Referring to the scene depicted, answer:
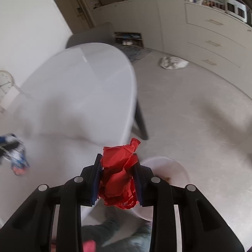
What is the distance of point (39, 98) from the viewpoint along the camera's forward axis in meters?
0.44

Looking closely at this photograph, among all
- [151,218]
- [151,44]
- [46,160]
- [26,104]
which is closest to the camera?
[46,160]

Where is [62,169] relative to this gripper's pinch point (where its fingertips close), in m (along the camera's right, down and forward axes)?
(-0.142, 0.067, 0.118)

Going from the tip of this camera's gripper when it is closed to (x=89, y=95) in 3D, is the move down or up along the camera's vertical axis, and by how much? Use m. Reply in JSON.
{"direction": "up", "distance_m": 0.131}

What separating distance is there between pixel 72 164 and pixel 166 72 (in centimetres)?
155.8

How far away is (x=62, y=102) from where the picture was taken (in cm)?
36.8

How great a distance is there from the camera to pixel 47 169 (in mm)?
253

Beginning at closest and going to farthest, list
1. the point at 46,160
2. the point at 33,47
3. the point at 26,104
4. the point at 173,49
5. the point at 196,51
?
1. the point at 46,160
2. the point at 26,104
3. the point at 33,47
4. the point at 196,51
5. the point at 173,49

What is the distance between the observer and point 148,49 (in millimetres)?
1774

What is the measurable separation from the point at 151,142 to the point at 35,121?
882mm

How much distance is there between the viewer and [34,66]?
0.67 m

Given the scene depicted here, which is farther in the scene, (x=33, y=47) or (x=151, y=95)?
(x=151, y=95)

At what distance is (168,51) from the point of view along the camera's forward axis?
1.53 meters

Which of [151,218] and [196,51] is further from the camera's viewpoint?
[196,51]

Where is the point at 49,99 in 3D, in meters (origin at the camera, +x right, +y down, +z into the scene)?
(-0.302, -0.107, 0.402)

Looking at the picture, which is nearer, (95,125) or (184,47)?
(95,125)

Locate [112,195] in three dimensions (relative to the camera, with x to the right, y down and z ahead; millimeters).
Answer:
(-11, 62, 94)

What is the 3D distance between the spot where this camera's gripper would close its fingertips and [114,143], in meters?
0.13

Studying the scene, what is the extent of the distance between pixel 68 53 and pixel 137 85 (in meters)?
0.91

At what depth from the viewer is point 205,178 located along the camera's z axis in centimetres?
74.8

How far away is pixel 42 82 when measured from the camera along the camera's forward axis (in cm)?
51.8

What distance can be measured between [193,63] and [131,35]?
47.69 inches

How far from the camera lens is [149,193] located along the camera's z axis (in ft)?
0.23

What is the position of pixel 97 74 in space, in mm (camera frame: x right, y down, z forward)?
(-101, -187, 398)

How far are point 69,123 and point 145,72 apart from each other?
143.4 centimetres

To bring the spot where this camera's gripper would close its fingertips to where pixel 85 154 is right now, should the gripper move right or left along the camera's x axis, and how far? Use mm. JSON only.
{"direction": "left", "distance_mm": 81}

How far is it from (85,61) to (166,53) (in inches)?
65.01
